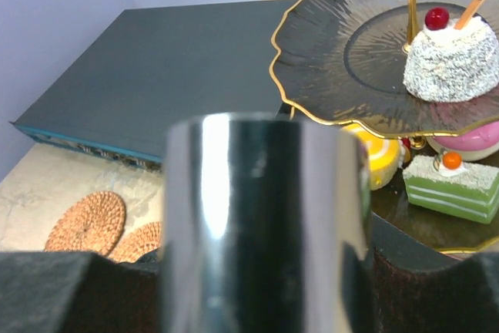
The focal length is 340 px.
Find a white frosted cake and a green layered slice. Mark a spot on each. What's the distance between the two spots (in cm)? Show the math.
White frosted cake: at (454, 72), depth ≈ 17.9 cm
Green layered slice: at (463, 195), depth ≈ 24.1 cm
Gap across the image ≈ 8.1 cm
Depth gap = 24.1 − 17.9 = 6.2 cm
Total distance = √(gap across the image² + depth gap²) = √(8.1² + 6.2²) = 10.2 cm
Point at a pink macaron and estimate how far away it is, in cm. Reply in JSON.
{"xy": [479, 142], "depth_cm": 27.3}
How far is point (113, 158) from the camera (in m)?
0.430
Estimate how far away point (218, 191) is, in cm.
6.3
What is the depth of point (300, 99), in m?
0.209
